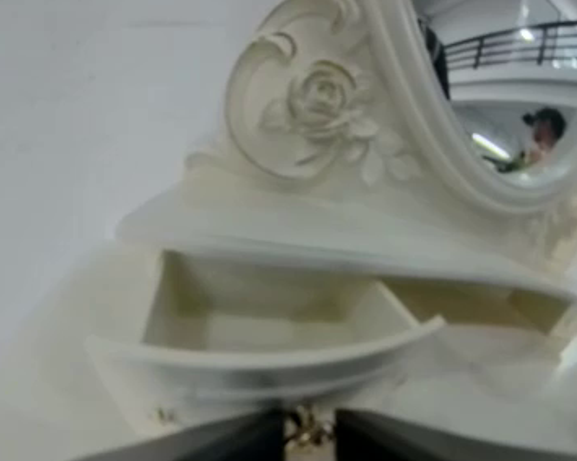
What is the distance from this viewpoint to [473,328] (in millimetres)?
243

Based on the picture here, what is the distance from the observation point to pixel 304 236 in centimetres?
15.2

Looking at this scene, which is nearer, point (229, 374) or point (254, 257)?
point (229, 374)

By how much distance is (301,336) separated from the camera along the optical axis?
0.564 ft

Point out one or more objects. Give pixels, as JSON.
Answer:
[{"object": "little brass knob", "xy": [304, 429]}]

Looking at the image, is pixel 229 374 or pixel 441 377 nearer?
pixel 229 374

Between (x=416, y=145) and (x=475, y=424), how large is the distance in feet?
0.895

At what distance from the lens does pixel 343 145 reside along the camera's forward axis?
9.48 inches

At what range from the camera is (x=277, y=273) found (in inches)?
6.19

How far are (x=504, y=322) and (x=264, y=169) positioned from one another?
397 millimetres

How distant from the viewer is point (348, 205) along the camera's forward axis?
26.6 cm

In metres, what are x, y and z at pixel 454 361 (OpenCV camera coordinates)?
(0.167, 0.124, 0.190)

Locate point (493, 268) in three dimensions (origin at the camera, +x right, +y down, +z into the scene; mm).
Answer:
(193, 27, 188)

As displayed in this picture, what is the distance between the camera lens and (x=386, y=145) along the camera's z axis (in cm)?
24.5

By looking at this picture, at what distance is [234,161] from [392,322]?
193 millimetres

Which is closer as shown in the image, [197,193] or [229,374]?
[229,374]

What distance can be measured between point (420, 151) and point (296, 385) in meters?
0.257

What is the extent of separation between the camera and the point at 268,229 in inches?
6.00
